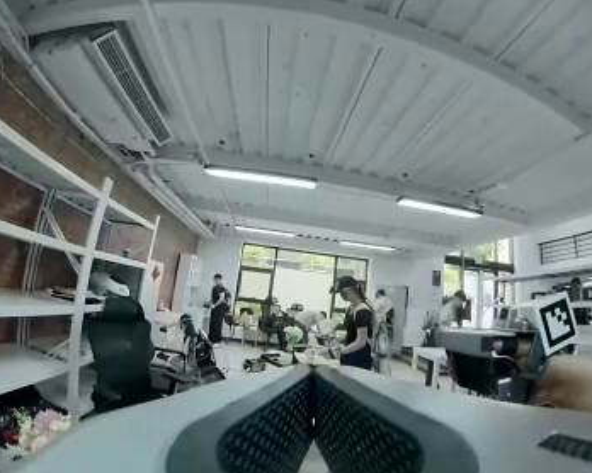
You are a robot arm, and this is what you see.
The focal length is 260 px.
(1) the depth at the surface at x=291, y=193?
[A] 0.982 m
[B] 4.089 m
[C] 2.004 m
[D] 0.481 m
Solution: B
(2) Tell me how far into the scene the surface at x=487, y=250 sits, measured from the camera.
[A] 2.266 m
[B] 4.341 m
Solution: B
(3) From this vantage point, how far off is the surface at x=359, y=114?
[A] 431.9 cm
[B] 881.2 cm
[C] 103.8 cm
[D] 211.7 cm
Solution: D
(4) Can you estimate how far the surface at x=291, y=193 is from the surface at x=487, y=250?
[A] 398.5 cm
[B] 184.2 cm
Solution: A
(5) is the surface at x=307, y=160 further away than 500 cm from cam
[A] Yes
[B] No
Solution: B
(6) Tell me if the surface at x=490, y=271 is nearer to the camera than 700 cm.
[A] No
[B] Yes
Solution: B
